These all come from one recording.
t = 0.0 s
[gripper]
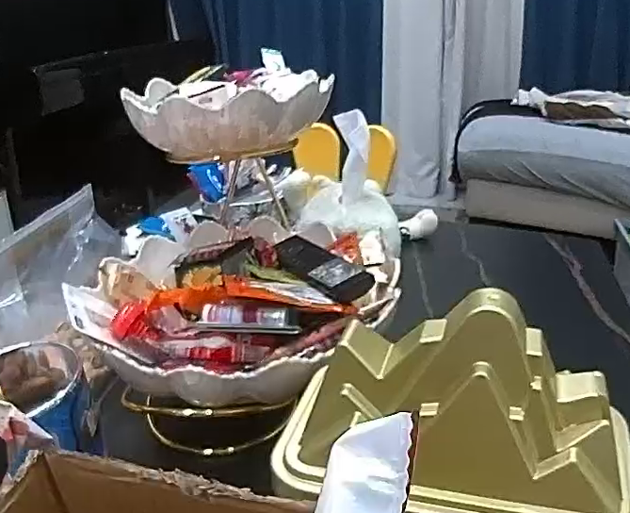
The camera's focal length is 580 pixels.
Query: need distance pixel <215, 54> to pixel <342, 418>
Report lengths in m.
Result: Just about 2.52 m.
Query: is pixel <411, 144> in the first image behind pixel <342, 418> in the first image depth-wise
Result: yes
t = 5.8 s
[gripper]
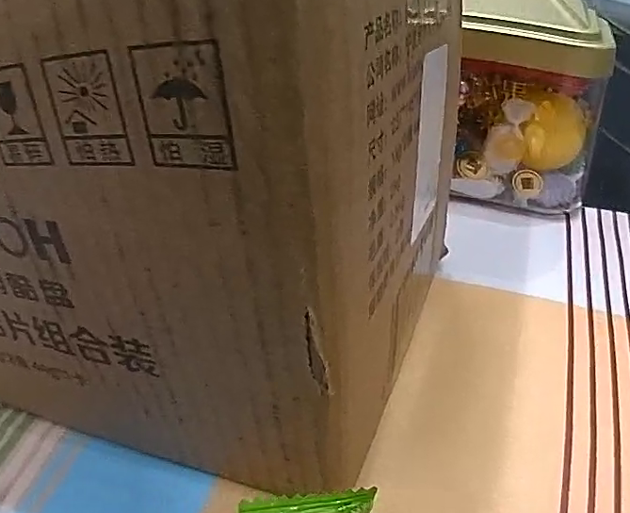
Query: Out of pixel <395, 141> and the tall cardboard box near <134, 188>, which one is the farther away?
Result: Pixel <395, 141> sits farther back.
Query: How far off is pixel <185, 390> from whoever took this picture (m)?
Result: I'd estimate 0.14 m.
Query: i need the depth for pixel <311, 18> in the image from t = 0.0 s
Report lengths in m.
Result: Around 2.37 m.
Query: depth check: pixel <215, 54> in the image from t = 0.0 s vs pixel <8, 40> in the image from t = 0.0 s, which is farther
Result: Looks like pixel <215, 54> in the image from t = 0.0 s.
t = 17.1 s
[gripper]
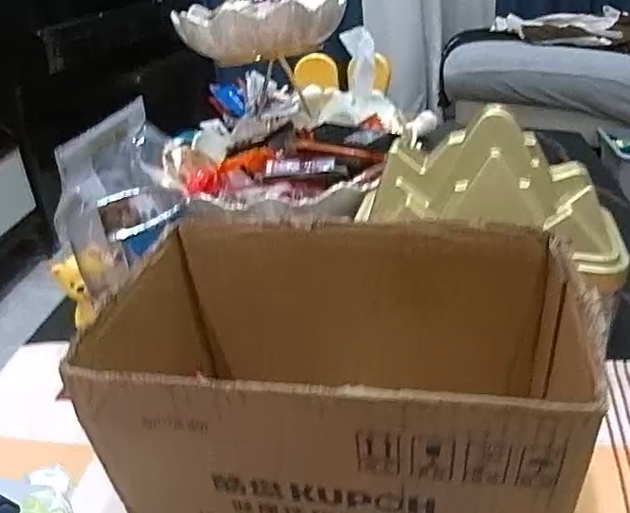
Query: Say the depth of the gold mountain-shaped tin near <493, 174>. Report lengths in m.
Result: Somewhere near 0.39 m.
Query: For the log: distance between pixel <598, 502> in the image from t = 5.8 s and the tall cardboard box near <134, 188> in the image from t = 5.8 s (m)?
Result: It's about 0.16 m.
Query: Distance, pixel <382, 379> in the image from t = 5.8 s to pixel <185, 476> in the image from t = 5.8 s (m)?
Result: About 0.07 m.
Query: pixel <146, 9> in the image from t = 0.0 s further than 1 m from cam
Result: yes
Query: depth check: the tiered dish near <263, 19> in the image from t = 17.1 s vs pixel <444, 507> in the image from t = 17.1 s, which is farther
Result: The tiered dish near <263, 19> in the image from t = 17.1 s is deeper.
